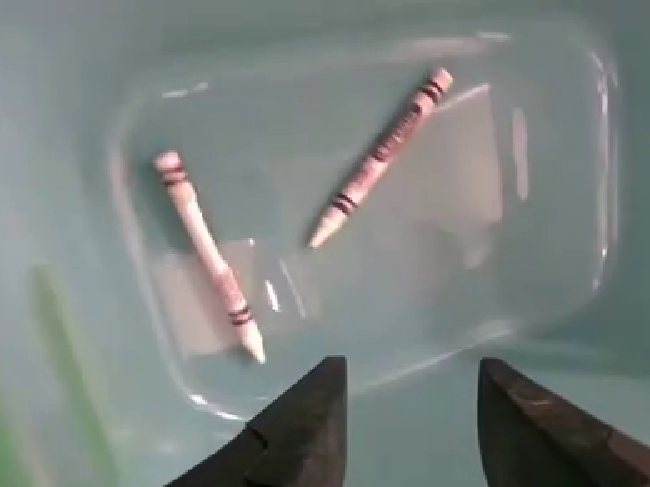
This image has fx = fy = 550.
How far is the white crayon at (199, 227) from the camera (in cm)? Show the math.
Physical span ≈ 9.2 cm
Edges: (163, 153), (264, 360)
Span in the image = √((264 - 163)² + (360 - 153)²) = 230 px
Distance = focal length × physical span / span in the image = 550 × 9.2 / 230 = 22.0 cm
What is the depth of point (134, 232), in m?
0.20
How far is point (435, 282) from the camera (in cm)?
26.3
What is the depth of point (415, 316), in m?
0.26
